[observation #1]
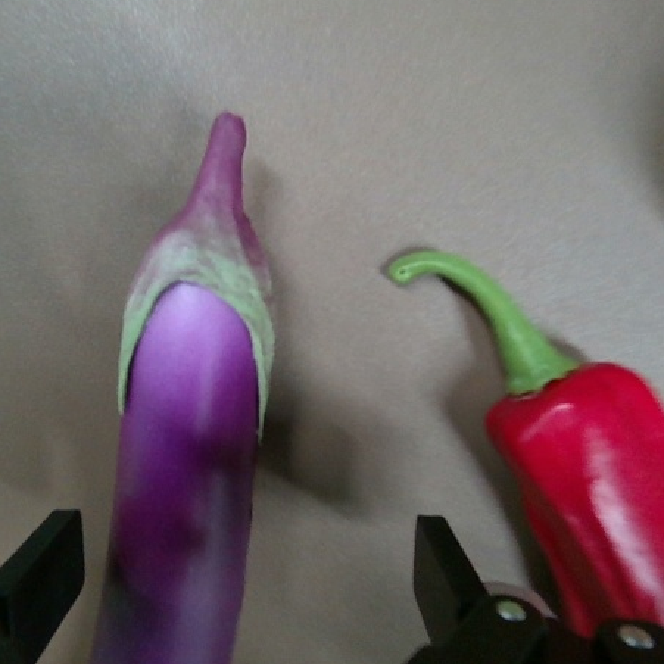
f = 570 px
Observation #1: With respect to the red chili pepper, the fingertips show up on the left side of the frame.
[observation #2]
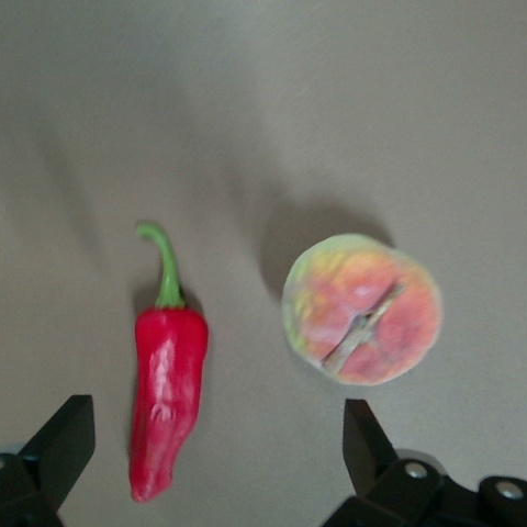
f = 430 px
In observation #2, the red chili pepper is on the left.
